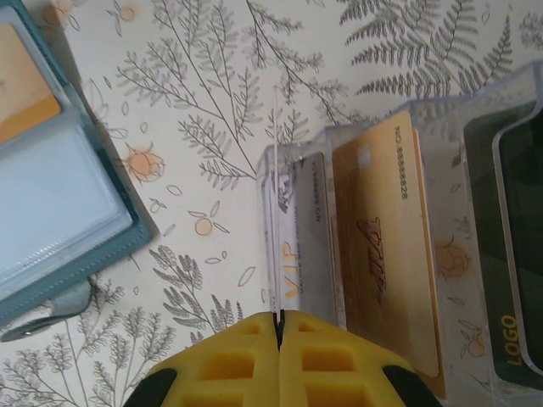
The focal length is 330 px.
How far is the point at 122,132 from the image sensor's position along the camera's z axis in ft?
0.602

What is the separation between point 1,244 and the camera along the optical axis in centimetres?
16.6

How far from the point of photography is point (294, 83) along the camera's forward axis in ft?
0.614

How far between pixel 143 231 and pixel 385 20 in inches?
7.13

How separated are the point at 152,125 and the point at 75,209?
2.33 inches

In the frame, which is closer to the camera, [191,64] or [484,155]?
[484,155]

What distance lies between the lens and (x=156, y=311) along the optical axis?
173 mm

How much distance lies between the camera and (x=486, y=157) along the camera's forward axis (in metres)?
0.106

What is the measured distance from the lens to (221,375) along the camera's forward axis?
7.2 cm

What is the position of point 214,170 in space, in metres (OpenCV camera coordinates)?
(-0.033, -0.018, 0.182)

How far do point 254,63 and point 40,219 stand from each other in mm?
141

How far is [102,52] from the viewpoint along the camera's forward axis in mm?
188

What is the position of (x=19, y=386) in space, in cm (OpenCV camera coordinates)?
(-13.1, 9.4, 16.9)

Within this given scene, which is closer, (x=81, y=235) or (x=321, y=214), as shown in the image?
(x=321, y=214)

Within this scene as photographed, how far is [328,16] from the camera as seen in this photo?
0.629 feet

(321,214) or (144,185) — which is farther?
(144,185)

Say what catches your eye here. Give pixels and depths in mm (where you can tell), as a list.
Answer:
- grey VIP card (299,255): 145 mm
- clear compartment tray (476,97)
- gold card (382,246): 122 mm

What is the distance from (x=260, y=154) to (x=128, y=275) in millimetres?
96
